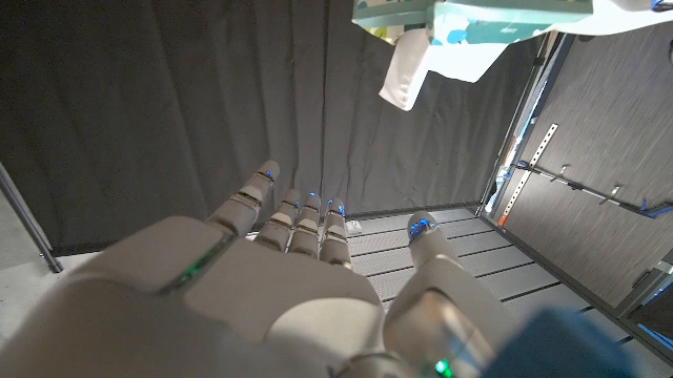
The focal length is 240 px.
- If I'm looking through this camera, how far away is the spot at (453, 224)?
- Approximately 2.283 m
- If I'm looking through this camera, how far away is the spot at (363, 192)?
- Approximately 0.883 m
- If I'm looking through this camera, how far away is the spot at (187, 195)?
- Approximately 0.697 m
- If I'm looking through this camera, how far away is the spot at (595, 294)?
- Approximately 1.633 m
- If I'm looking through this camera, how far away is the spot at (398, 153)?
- Approximately 0.851 m
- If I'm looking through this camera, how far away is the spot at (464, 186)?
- Approximately 1.029 m
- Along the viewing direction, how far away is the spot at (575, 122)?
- Approximately 1.622 m
